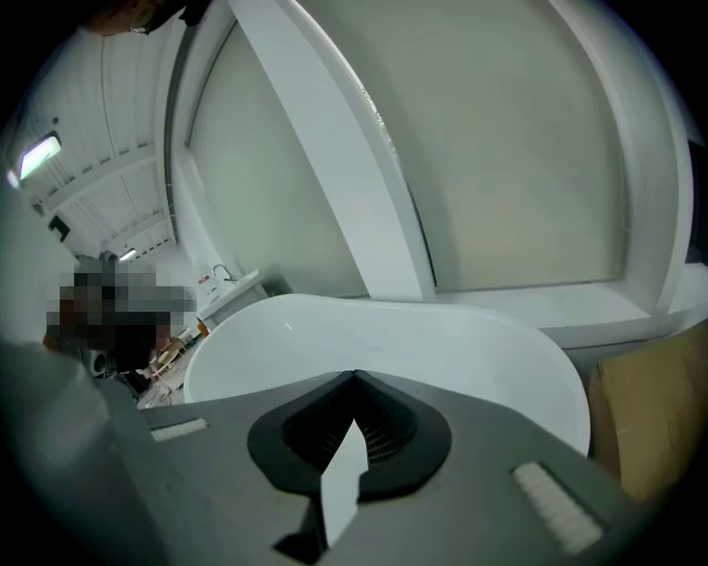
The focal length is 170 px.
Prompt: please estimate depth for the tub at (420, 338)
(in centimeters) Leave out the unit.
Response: 54.7

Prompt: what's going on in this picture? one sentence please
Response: a fisheye view from a gripper shows a white bathtub by some big frosted panels, with a pixelated area off to the left and a cardboard-brown object on the right.

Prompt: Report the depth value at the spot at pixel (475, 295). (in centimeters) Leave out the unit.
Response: 57.2

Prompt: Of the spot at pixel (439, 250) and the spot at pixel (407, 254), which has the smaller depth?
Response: spot at pixel (407, 254)

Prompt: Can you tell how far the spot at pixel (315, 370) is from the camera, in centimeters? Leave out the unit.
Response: 86.8

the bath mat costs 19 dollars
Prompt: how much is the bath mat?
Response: 19 dollars

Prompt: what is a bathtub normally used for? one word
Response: bathing

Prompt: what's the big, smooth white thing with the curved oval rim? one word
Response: bathtub

